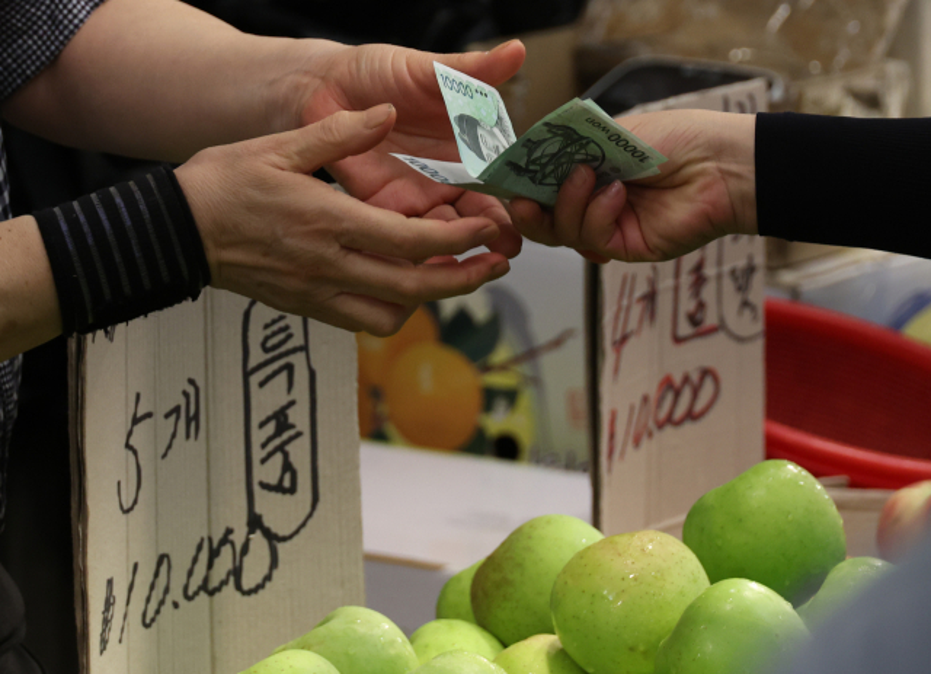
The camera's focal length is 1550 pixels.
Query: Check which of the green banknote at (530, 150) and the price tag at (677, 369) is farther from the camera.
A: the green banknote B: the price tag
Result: B
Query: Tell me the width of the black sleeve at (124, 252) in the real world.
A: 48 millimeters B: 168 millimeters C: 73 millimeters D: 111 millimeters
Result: C
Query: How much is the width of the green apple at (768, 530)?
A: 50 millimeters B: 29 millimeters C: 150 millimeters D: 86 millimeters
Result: D
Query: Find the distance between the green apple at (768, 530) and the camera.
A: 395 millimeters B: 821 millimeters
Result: B
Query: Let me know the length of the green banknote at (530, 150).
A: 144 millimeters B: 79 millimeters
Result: A
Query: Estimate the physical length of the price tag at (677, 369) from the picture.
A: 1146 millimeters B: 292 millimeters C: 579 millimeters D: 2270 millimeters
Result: B
